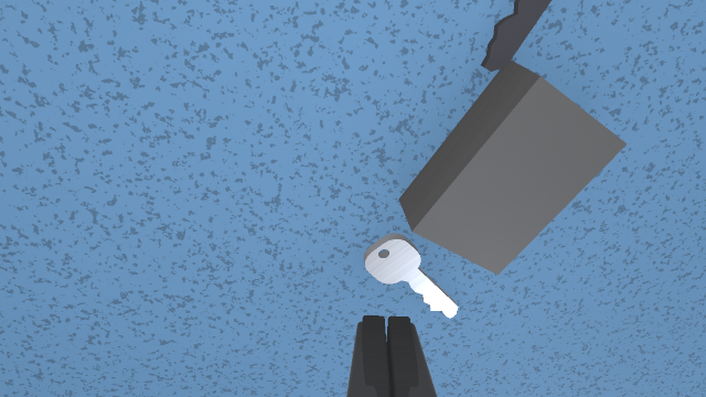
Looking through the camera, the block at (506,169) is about 12.0cm away.
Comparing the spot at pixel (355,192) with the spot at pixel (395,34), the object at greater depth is the spot at pixel (355,192).
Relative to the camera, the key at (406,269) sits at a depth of 15.5cm.
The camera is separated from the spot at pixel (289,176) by 13.4cm.
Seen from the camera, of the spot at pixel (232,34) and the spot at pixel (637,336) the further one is the spot at pixel (637,336).
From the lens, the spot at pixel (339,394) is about 19.3cm away.
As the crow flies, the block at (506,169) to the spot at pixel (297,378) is 12.7cm.
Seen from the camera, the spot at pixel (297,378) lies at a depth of 18.5cm.
